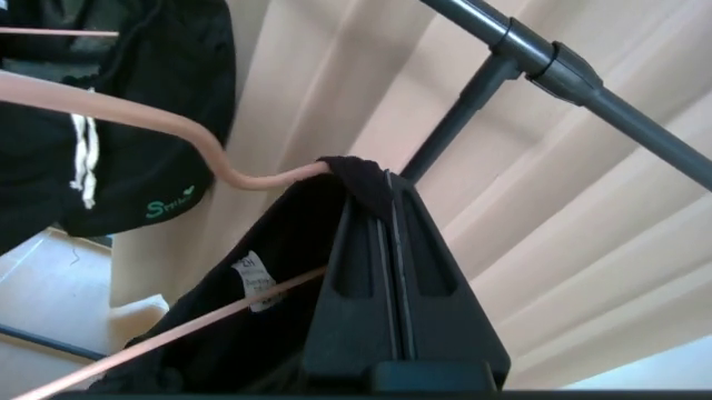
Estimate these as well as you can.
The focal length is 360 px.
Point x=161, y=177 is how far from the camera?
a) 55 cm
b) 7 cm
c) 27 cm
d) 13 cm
a

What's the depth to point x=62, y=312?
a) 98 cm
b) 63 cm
a

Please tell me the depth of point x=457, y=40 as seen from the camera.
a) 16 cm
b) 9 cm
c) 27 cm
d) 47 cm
d

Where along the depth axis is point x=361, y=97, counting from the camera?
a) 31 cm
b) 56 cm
b

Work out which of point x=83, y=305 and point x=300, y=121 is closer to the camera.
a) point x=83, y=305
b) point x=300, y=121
b

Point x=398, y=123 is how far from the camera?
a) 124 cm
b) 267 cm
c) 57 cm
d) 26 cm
c

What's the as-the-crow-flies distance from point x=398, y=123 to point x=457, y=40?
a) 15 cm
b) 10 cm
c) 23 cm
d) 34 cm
a

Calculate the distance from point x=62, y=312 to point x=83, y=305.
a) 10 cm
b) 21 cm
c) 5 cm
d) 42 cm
c

